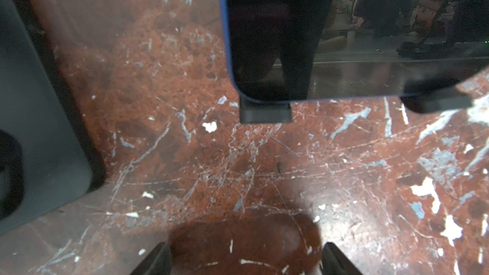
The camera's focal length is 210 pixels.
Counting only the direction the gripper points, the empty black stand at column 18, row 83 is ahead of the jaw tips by 25 millimeters.
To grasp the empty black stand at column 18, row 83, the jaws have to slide left.
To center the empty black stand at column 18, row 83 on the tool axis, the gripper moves 97 millimeters to the left and 68 millimeters up.
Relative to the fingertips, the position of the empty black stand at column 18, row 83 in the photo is higher.
